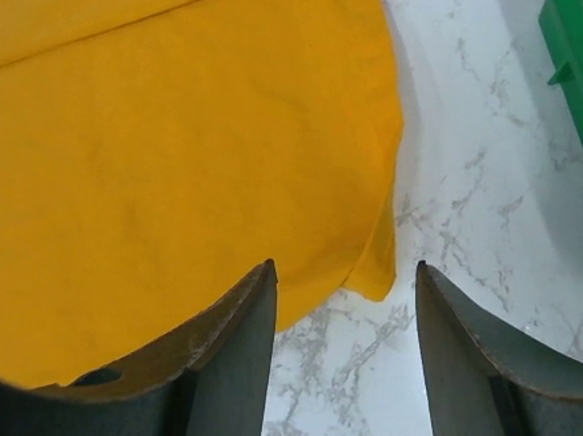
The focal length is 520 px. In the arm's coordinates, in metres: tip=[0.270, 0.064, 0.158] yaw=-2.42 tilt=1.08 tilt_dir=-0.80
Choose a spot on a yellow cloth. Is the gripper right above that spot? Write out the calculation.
Yellow cloth: pixel (163, 100)
Spot straight below the gripper: (367, 294)
Error right in the picture ~ -0.126 m
Error up in the picture ~ 0.120 m
Picture right, in the arm's axes = (cos(yaw), sin(yaw)) = (cos(-2.42), sin(-2.42)) = (-0.751, -0.661)
Picture up, in the arm's axes = (-sin(yaw), cos(yaw)) = (0.661, -0.751)
Move = error right * picture right + error up * picture up = -0.126 * (-0.751, -0.661) + 0.120 * (0.661, -0.751) = (0.174, -0.007) m
Goal = tip + move = (0.270, 0.064) + (0.174, -0.007) = (0.444, 0.057) m
Length of the move = sqrt(0.174**2 + (-0.007)**2) = 0.174 m
Lined up (within 0.02 m)? 0.174 >= 0.02, so no
